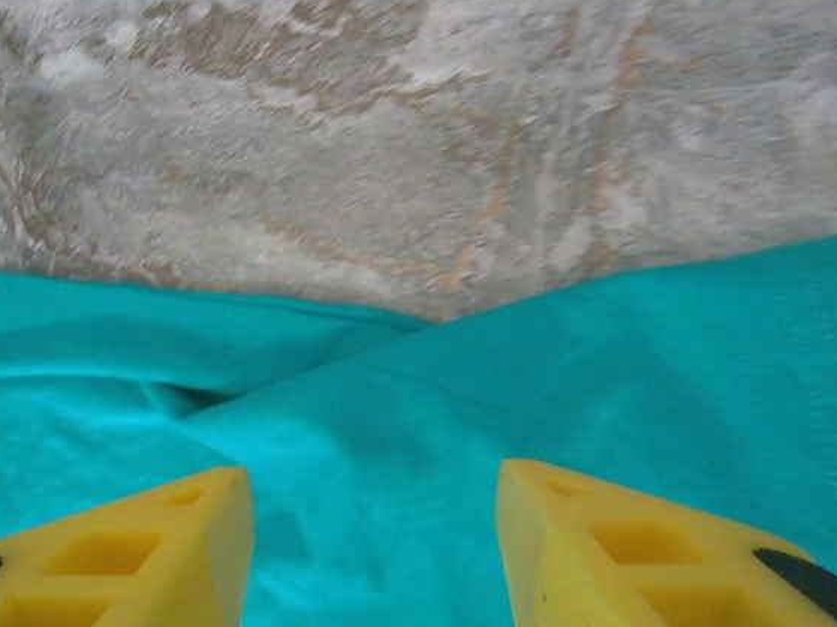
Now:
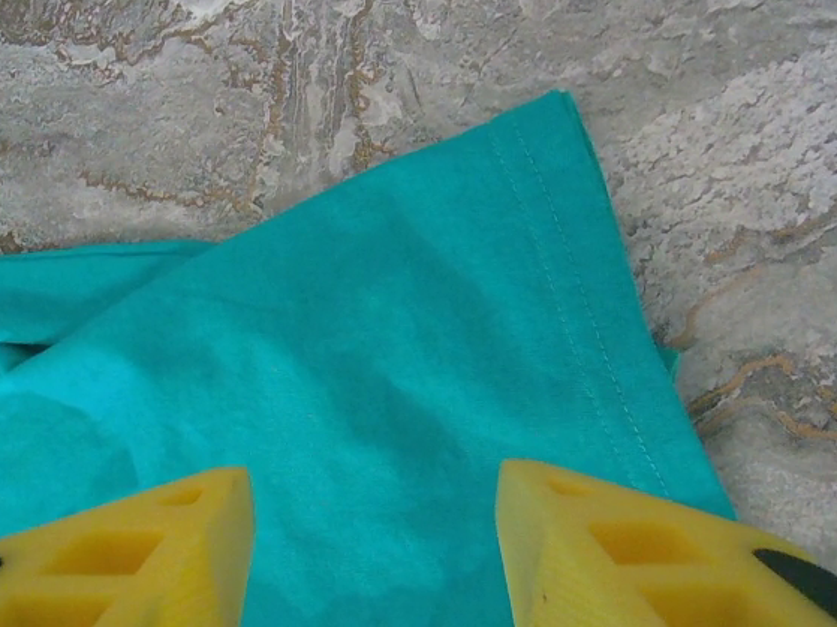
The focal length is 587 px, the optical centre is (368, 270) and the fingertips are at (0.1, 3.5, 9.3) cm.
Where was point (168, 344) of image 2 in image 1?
[371, 424]
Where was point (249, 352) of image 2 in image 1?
[463, 446]
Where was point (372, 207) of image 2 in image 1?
[610, 316]
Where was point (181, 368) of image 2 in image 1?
[383, 451]
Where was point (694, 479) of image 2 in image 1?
out of view
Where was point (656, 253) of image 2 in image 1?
out of view
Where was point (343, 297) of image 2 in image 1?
[572, 404]
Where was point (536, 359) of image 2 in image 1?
[790, 506]
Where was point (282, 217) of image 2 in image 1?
[508, 309]
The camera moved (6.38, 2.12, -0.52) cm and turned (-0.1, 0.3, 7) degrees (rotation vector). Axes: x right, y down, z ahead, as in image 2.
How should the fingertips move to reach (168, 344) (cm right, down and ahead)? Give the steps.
In image 1: (371, 424)
Lens distortion: small
Without the rotation = (371, 424) rotated by (0.1, -0.3, -7) degrees = (387, 422)
Shift in x = 387 − 168 = 219 px
Pixels from centre = 387 − 368 = 19 px
Depth = (focal length × move right − pixels from centre × move ahead) / shift = (587 × 6.38 − 19 × (-0.52)) / 219 = (3745.06 − (-9.88)) / 219 = 3754.94 / 219 = 17.1 cm
Right of the camera = (x − centre x) × depth / focal length = (168 − 368) × 17.1 / 587 = -5.8 cm
Down from the camera = (y − centre y) × depth / focal length = (344 − 270) × 17.1 / 587 = 2.2 cm
From the fingertips = (right, down, depth) − fingertips = (-5.8, 2.2, 17.1) − (0.1, 3.5, 9.3) = (-5.9, -1.3, 7.8) cm
Between the fingers? no
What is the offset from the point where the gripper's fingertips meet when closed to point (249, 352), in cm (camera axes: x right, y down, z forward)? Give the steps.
In image 1: (463, 446)
Lens distortion: small
Without the rotation = (463, 446) rotated by (0.1, -0.3, -7) degrees = (480, 432)
Shift in x = 480 − 249 = 231 px
Pixels from centre = 480 − 368 = 112 px
Depth = (focal length × move right − pixels from centre × move ahead) / shift = (587 × 6.38 − 112 × (-0.52)) / 231 = (3745.06 − (-58.24)) / 231 = 3803.3 / 231 = 16.5 cm
Right of the camera = (x − centre x) × depth / focal length = (249 − 368) × 16.5 / 587 = -3.3 cm
Down from the camera = (y − centre y) × depth / focal length = (352 − 270) × 16.5 / 587 = 2.3 cm
From the fingertips = (right, down, depth) − fingertips = (-3.3, 2.3, 16.5) − (0.1, 3.5, 9.3) = (-3.4, -1.2, 7.2) cm
Between the fingers? no
